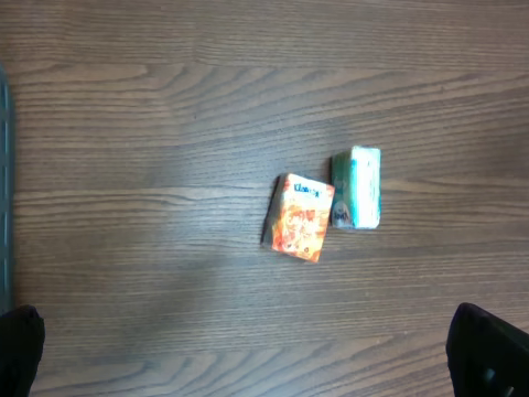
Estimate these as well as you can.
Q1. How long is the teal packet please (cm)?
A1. 7.3

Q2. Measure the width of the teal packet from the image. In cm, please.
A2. 4.0

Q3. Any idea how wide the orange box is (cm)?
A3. 5.5

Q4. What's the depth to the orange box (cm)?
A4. 33.6

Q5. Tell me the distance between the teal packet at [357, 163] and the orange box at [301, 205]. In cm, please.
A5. 6.3

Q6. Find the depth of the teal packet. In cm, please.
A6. 32.4

